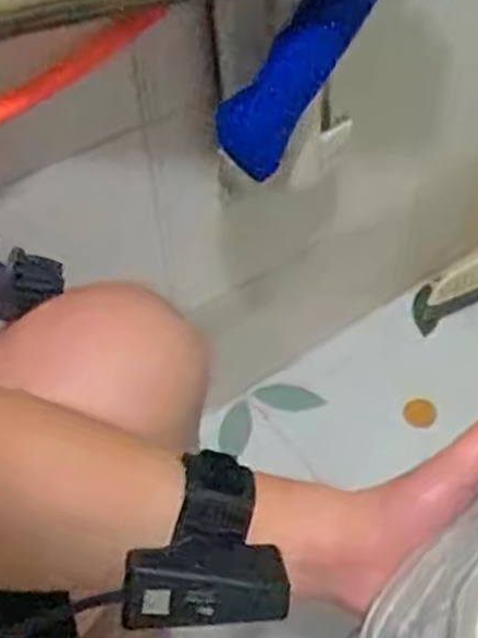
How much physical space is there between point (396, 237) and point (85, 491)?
1.835 feet

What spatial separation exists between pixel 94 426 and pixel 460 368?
2.313 ft

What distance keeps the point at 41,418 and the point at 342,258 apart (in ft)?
1.67

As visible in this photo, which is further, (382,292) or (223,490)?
(382,292)

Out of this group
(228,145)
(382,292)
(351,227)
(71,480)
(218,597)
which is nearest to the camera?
(218,597)

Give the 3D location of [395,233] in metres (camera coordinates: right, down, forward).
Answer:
(0.164, -0.090, 0.892)

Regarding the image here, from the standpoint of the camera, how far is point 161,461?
1.404 feet

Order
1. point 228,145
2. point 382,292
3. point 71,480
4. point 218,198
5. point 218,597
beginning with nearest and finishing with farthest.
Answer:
point 218,597
point 71,480
point 228,145
point 218,198
point 382,292

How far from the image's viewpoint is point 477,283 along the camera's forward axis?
1.08 metres

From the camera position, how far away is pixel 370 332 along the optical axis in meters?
1.06

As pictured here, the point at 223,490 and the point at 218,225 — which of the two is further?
the point at 218,225

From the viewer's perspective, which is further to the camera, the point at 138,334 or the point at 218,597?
the point at 138,334

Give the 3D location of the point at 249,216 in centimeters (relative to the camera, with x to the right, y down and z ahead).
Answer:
(1.1, -9.3, 78.1)

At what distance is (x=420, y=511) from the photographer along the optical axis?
0.42 m

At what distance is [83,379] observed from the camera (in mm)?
502

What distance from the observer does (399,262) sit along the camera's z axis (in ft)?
3.07

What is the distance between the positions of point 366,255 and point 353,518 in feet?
1.63

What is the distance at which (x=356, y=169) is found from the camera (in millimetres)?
786

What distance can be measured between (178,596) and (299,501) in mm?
90

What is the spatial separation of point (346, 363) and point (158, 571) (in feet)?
2.26

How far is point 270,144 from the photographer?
0.59 metres

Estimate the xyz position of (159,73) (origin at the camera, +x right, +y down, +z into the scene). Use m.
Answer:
(-0.055, -0.172, 0.613)

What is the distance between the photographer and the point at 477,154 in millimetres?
1097
